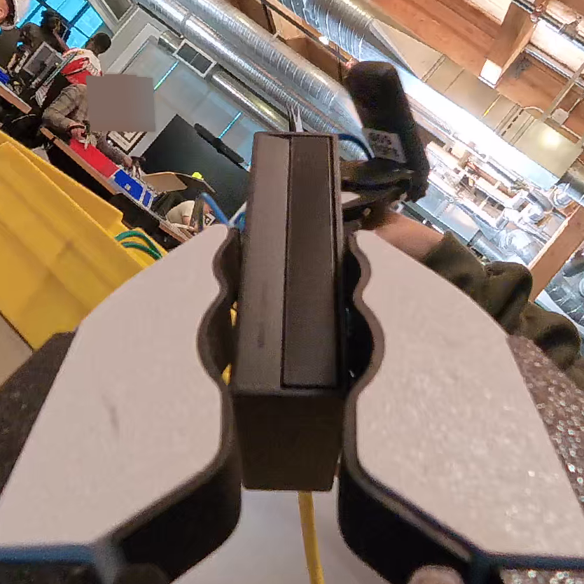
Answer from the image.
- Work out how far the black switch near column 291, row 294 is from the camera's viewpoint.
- 12.2 centimeters
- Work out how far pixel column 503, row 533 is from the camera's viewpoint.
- 6.5 centimeters
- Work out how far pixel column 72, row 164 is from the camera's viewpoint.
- 355.4 centimeters
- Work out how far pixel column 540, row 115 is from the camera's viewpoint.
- 398.0 centimeters
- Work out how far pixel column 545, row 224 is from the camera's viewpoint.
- 489.8 centimeters
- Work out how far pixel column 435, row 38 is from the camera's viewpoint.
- 450.5 centimeters
